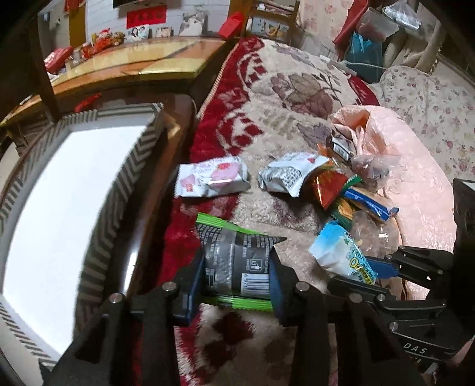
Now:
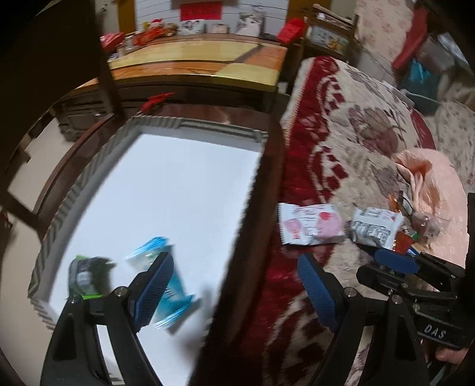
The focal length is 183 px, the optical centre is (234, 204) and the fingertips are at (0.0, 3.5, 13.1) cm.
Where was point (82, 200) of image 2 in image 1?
[20, 201]
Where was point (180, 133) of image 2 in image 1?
[98, 124]
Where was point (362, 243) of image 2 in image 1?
[271, 189]
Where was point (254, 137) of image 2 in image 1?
[154, 111]
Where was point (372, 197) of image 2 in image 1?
[294, 149]
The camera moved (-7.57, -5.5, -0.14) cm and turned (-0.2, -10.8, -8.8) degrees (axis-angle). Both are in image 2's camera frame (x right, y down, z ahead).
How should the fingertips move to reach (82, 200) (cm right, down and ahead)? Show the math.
Same point in image 1: (20, 201)
Lens distortion: too large to triangulate
Depth ≈ 18.1 cm
Right of the camera ≈ -20.4 cm
Down from the camera ≈ -0.6 cm
From the fingertips = (right, down, depth) − fingertips = (-20.4, -0.6, 18.1) − (0.0, 3.5, 13.1) = (-20.4, -4.1, 5.0) cm
Between the fingers? no
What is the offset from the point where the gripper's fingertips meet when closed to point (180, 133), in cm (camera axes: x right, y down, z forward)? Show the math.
Same point in image 1: (98, 124)
Lens distortion: too large to triangulate
Depth ≈ 25.8 cm
Right of the camera ≈ -8.5 cm
Down from the camera ≈ -11.0 cm
From the fingertips = (right, down, depth) − fingertips = (-8.5, -11.0, 25.8) − (0.0, 3.5, 13.1) = (-8.5, -14.5, 12.7) cm
Between the fingers? no
